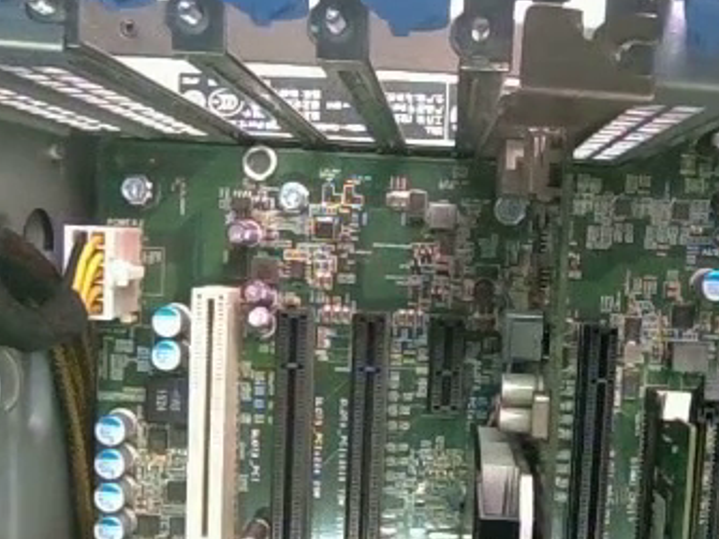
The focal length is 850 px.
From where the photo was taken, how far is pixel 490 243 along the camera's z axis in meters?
0.229

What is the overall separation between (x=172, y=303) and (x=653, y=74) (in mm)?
156

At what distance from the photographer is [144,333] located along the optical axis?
0.239m

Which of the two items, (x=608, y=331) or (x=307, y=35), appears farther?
(x=608, y=331)

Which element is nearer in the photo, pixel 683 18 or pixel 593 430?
pixel 683 18

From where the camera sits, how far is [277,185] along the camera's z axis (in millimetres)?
235

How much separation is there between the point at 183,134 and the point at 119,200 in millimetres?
30

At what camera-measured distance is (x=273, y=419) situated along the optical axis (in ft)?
0.764

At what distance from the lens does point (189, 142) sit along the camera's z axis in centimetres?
23.7

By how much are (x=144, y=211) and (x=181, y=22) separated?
0.120 meters

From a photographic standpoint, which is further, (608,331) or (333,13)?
(608,331)

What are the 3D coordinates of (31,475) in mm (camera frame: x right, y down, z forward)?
(-82, 52, 222)

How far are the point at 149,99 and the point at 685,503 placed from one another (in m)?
0.150

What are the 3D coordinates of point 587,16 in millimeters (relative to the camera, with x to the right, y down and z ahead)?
(32, -35, 117)

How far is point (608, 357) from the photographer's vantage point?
8.62 inches

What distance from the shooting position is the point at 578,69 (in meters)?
0.117

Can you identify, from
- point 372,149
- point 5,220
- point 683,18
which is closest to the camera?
point 683,18

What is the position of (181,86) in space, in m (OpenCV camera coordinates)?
(-0.031, -0.032, 0.159)

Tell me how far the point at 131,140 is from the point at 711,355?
16.8 centimetres

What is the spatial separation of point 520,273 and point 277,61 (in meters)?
0.118

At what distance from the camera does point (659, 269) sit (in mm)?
223

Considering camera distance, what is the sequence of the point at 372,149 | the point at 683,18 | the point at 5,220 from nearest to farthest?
the point at 683,18, the point at 5,220, the point at 372,149

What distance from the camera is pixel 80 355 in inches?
9.18
